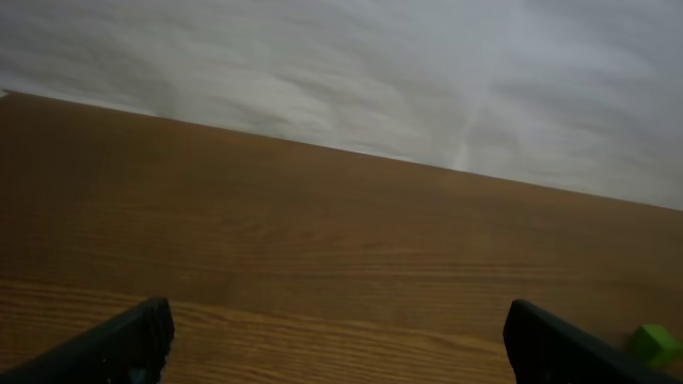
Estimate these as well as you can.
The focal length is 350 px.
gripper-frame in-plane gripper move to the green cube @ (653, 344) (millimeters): right by 304 and down by 204
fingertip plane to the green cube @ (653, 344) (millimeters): 170
